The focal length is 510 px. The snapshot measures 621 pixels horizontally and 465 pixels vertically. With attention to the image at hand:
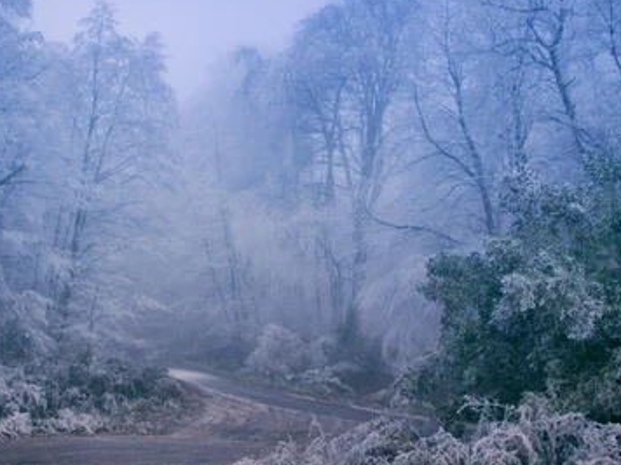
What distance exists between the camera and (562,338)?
6.18m

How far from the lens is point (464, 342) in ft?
23.1

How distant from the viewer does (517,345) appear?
6.70m

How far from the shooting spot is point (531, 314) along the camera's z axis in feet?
20.8

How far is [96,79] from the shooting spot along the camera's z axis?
15.6 m

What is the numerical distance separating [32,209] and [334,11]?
1367cm

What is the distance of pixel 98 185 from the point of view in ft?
49.0

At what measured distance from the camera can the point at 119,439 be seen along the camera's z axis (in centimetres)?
895

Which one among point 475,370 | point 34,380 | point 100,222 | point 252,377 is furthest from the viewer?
point 252,377

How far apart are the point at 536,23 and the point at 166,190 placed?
1227cm

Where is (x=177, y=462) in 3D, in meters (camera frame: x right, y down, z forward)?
(-1.94, 3.33, 7.15)

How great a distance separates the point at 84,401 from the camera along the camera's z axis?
10.1 metres

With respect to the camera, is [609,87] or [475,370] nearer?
[475,370]

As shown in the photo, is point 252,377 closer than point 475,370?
No

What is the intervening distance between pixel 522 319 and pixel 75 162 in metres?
13.5

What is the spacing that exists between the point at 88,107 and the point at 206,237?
1015 centimetres

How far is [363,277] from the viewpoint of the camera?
62.8 ft

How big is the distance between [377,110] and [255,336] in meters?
11.3

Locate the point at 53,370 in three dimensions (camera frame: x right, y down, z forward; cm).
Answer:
(-574, 308, 1074)

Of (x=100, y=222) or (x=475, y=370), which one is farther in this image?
(x=100, y=222)

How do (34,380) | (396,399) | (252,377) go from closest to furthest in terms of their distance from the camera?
(396,399) → (34,380) → (252,377)

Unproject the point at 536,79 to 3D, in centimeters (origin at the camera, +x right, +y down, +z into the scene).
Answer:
(561, -387, 1381)

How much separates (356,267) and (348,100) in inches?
297
